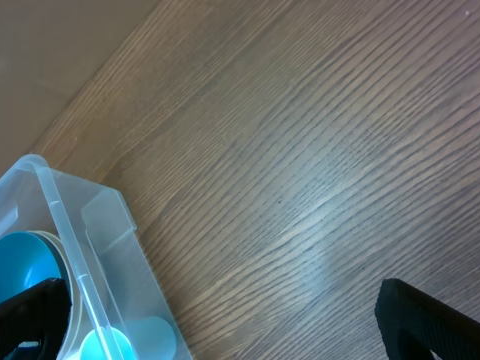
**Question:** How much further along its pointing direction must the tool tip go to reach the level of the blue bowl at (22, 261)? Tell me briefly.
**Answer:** 274 mm along the approach axis.

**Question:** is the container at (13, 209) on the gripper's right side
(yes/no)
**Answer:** no

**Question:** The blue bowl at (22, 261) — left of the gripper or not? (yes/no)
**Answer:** yes

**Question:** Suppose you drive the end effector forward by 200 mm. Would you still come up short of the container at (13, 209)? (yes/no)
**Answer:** yes

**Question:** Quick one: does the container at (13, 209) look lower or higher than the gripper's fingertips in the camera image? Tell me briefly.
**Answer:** In the camera image, the container at (13, 209) appears higher than the gripper's fingertips.

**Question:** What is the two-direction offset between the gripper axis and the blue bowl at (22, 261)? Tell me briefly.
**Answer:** The gripper should go 265 mm left and 210 mm down.

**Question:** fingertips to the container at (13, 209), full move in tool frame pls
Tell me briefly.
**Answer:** Shift 259 mm left, 132 mm down and 278 mm forward.

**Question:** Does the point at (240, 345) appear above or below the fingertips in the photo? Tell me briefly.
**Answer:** In the photo, the point at (240, 345) is below the fingertips.

